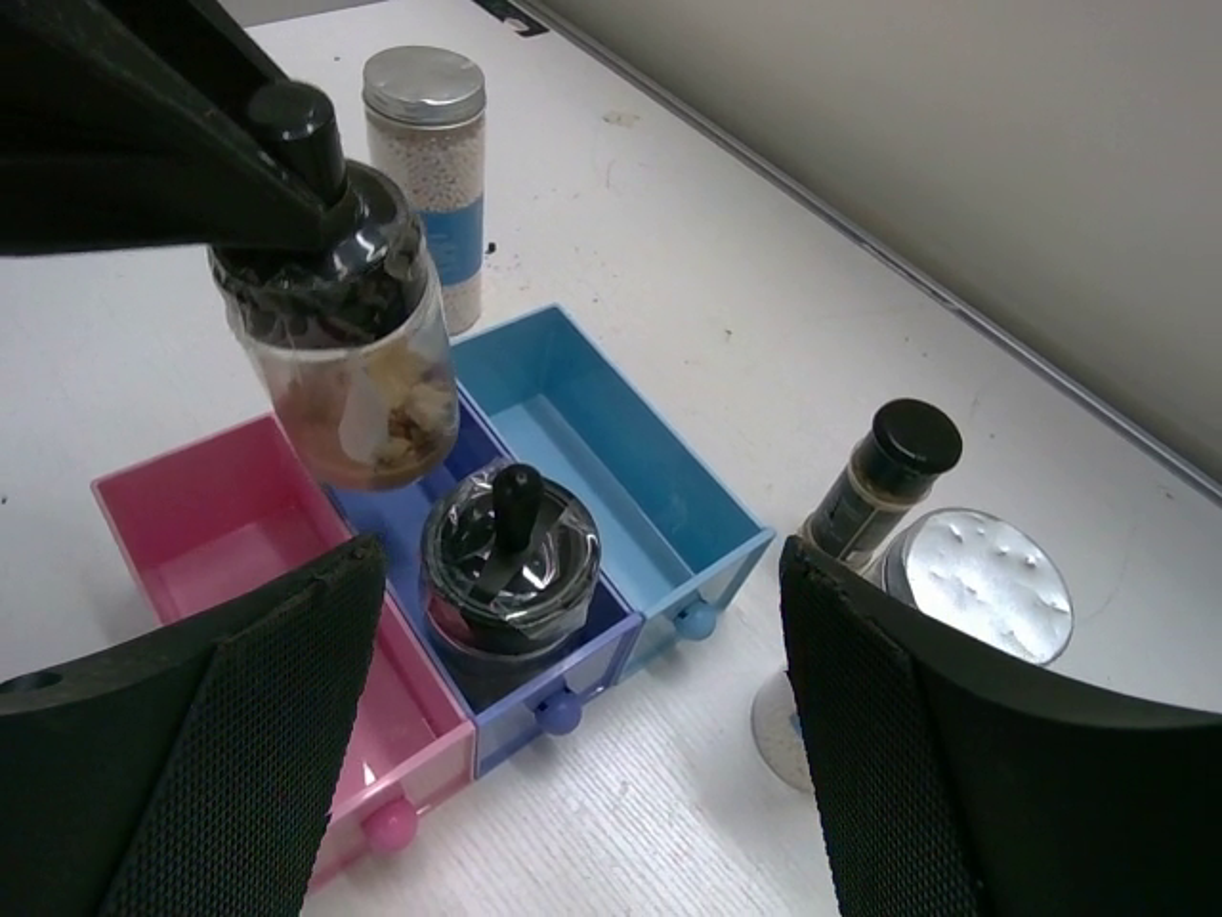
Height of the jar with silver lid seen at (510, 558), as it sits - 15.0 cm
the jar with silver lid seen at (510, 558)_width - 5.8 cm
